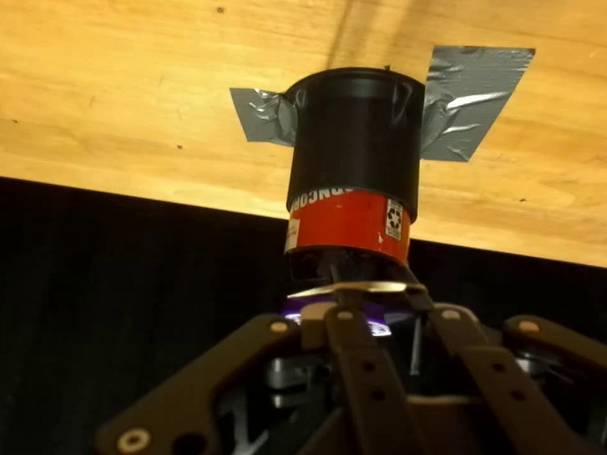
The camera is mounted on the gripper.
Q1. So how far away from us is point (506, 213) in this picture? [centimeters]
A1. 45.1 cm

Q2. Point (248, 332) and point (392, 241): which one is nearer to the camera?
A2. Point (248, 332)

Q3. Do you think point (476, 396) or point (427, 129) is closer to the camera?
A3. Point (476, 396)

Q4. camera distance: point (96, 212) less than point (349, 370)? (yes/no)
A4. No

